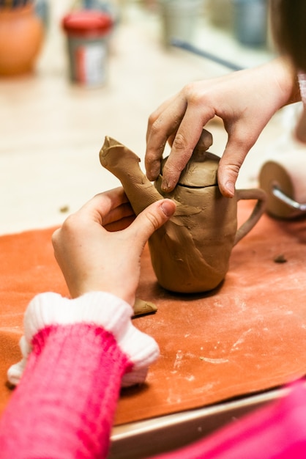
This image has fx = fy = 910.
Quick one: the blurred bottle at (x=88, y=45) or the teapot spout at (x=128, y=174), which is farther out from the camera?
[A] the blurred bottle
[B] the teapot spout
Answer:
A
Work out how long the blurred bottle at (x=88, y=45) is.
[A] 17.9 centimetres
[B] 7.2 centimetres
[C] 28.1 centimetres
[D] 11.4 centimetres
Answer:
D
Determine the length of the clay teapot at (x=192, y=219).
[A] 4.4 centimetres
[B] 14.1 centimetres
[C] 25.4 centimetres
[D] 7.8 centimetres
Answer:
B
I'd like to know which is nearer the camera: the clay teapot at (x=192, y=219) or the white knit cuff at (x=92, y=315).
[A] the white knit cuff
[B] the clay teapot
Answer:
A
How wide does the white knit cuff at (x=92, y=315) measure?
[A] 33.9 centimetres
[B] 4.7 centimetres
[C] 9.1 centimetres
[D] 17.5 centimetres
Answer:
C
will need to grip the blurred bottle at (x=88, y=45), how wide is it
[A] 3.3 centimetres
[B] 1.8 centimetres
[C] 6.0 centimetres
Answer:
C
